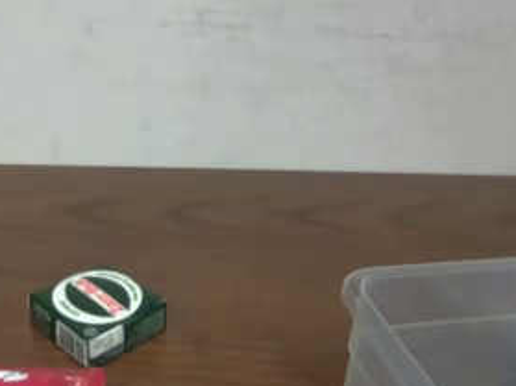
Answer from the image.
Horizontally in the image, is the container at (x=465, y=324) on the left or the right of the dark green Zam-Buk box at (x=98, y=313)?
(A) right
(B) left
(A) right
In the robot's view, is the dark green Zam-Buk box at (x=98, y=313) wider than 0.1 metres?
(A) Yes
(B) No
(B) No
